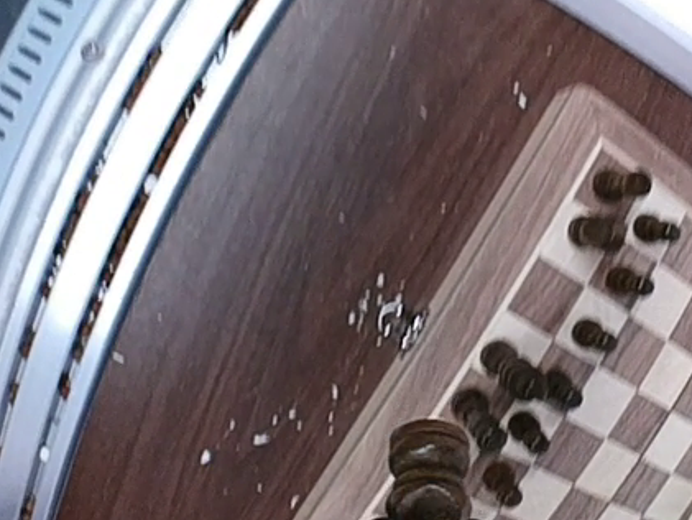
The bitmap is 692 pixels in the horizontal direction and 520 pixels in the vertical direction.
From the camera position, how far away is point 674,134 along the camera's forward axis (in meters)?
0.267

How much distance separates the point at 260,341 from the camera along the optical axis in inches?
10.79

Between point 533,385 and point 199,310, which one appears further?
point 199,310

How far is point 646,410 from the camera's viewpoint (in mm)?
259

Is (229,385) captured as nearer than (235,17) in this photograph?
No

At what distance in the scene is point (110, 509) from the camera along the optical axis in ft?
0.931

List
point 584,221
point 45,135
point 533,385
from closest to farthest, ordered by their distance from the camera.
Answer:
1. point 533,385
2. point 584,221
3. point 45,135

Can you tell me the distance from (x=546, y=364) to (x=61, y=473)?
273mm

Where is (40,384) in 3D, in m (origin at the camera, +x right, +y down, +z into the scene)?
(-0.170, 0.068, 0.273)

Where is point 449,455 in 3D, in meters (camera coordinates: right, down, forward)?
(0.020, 0.039, 0.106)

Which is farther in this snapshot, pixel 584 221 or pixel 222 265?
pixel 222 265

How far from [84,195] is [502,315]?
0.705 ft

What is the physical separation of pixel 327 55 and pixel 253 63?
0.036 m

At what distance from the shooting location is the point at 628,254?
24.9cm

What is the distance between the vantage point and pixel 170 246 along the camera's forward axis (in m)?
0.267

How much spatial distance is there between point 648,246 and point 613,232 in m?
0.050

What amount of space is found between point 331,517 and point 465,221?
163 mm

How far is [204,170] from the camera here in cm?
26.4

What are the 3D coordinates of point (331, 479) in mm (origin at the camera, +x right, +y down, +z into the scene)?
(-9, 108, 263)

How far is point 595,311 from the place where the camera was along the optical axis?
0.827 ft

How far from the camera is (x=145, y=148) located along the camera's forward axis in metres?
0.261

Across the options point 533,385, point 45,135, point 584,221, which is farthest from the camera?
point 45,135

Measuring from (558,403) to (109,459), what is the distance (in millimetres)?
238
